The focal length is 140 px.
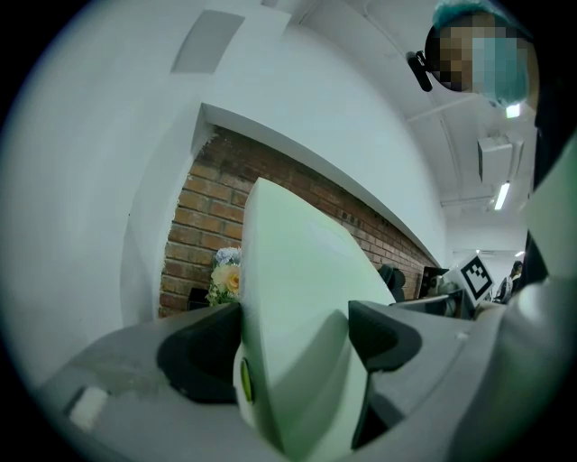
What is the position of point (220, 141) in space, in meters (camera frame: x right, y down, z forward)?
(-0.272, -0.356, 0.427)

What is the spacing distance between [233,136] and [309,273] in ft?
1.940

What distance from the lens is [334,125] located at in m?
0.468

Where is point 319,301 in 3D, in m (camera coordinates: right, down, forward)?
(0.021, 0.051, 0.096)

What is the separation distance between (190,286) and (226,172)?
420 millimetres

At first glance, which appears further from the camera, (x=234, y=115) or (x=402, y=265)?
(x=402, y=265)

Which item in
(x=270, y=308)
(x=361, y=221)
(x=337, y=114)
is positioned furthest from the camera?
(x=361, y=221)

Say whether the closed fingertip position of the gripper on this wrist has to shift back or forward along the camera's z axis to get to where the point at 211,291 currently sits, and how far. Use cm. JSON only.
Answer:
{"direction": "forward", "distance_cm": 15.1}

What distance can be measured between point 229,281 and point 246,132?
473 mm

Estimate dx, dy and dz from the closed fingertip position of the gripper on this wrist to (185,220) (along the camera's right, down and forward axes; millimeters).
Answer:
(-361, -98, 274)

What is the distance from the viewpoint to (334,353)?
7.3 cm

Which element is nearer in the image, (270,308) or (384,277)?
(270,308)

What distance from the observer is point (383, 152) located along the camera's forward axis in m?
0.636

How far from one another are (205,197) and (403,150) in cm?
134.0

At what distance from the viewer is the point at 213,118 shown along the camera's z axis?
1.104ft

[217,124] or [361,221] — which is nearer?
[217,124]

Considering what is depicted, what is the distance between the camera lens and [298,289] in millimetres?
95

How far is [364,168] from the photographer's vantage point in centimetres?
55.6

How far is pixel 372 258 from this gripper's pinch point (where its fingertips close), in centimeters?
90.4

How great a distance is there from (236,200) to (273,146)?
0.804 ft

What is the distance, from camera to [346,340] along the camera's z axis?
0.273 feet

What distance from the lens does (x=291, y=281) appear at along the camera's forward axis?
3.79 inches

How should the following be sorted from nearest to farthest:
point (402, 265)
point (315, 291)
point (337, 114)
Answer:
point (315, 291)
point (337, 114)
point (402, 265)

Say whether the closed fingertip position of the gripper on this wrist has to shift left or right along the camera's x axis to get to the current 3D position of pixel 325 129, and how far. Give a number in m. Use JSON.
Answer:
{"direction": "right", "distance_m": 0.122}

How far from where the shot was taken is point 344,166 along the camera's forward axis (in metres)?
0.502

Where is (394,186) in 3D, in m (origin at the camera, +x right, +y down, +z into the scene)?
(0.626, -0.292, 0.691)

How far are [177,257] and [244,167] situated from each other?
0.401 metres
